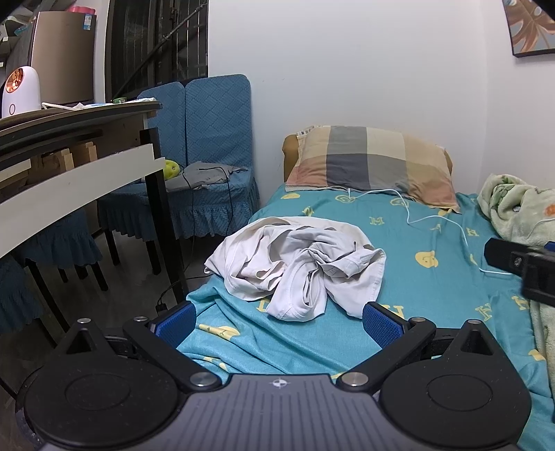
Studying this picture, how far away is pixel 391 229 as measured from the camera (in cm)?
66.3

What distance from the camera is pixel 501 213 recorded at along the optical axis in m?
0.626

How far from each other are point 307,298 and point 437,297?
9.86 inches

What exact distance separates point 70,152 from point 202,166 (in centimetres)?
76.9

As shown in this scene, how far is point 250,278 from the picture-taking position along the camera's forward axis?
43.2 cm

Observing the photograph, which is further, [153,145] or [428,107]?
[428,107]

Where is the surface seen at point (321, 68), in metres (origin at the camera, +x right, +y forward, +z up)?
(0.199, 1.064, 0.861)

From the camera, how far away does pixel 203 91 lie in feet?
3.782

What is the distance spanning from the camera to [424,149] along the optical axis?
983 millimetres

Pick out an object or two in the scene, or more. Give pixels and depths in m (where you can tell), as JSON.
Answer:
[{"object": "crumpled white garment", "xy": [298, 264], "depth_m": 0.453}, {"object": "white cable", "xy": [433, 216]}, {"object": "dark table", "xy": [69, 122]}, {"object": "plaid pillow", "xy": [375, 163], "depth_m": 0.972}, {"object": "teal bed sheet", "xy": [434, 295], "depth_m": 0.420}]

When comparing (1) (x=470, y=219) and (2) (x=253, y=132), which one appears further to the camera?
(2) (x=253, y=132)

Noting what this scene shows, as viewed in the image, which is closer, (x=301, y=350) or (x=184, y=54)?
(x=301, y=350)

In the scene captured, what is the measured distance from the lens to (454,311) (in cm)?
37.7

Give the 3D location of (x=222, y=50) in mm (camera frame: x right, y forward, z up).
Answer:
(-316, 1096, 1046)

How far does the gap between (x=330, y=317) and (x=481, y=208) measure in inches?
31.25

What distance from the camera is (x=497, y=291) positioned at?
1.372 ft

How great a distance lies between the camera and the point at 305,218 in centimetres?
59.1

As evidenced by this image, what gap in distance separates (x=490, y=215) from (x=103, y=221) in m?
1.683
